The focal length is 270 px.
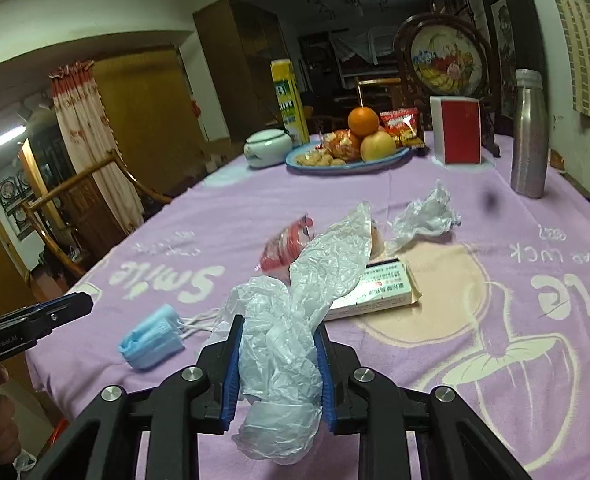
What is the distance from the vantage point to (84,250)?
2692 millimetres

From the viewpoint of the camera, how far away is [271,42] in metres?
2.568

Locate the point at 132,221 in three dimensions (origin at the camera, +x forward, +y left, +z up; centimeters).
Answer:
(181.6, 123.9, 15.4)

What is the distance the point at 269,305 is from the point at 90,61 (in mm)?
2310

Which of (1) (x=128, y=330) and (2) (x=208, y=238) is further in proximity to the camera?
(2) (x=208, y=238)

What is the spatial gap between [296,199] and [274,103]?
2628 millimetres

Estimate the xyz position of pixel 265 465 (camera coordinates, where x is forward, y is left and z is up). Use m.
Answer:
(0.127, 0.016, -0.141)

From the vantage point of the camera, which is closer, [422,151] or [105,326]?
[105,326]

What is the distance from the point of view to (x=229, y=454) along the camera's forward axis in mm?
136

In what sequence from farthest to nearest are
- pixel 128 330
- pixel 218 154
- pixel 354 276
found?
pixel 218 154, pixel 128 330, pixel 354 276

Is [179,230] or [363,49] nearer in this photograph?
[179,230]

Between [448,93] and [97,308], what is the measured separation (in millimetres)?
847

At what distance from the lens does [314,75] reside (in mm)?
4722

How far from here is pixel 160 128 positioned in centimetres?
205.5

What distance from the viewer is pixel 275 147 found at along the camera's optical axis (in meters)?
0.698

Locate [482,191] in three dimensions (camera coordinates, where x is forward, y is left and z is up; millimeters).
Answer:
(380, -321, 87)

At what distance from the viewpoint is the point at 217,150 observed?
245.2cm

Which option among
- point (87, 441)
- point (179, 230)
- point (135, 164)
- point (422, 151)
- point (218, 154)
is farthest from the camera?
point (218, 154)

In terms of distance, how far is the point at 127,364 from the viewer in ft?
0.734

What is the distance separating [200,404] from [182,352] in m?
0.201

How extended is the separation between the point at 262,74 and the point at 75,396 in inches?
113.38

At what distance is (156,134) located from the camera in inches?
79.42

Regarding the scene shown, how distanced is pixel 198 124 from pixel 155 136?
2.081ft
